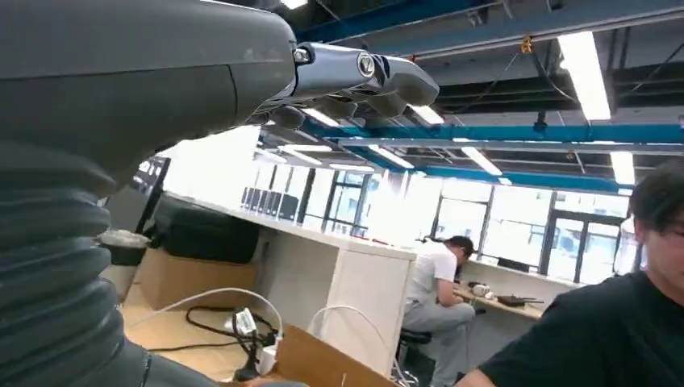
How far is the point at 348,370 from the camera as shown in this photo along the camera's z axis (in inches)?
13.56

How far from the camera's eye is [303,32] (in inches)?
121.27

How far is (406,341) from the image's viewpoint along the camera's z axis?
206.5 cm

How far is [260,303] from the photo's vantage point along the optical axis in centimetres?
88.7
